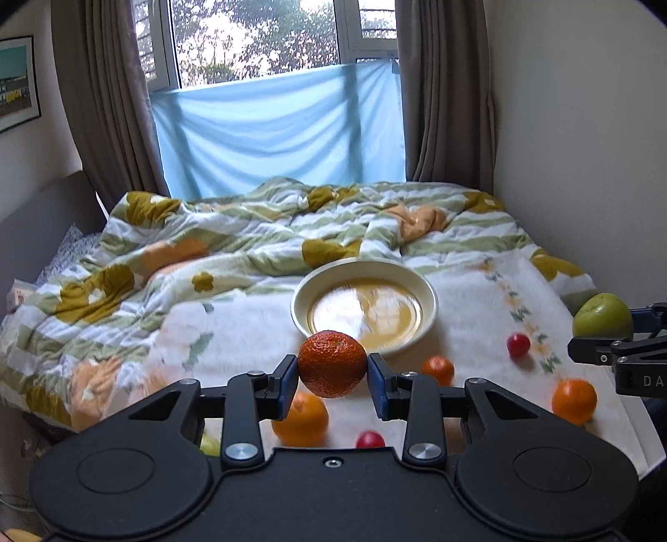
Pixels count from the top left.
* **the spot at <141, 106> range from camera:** 1.044 metres
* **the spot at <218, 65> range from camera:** 1.158 metres
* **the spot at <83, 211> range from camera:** 1.154 metres
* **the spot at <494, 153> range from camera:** 1.221 metres
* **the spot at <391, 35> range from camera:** 1.111 metres
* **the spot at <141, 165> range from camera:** 1.228 metres
